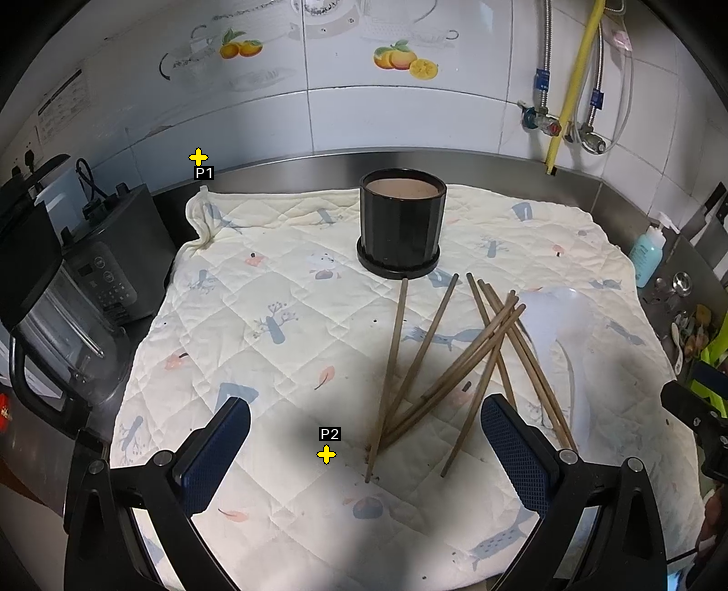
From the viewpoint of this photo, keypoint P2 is 0.214 m away.
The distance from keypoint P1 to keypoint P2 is 0.475 m.
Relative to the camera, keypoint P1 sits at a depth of 0.354 m.
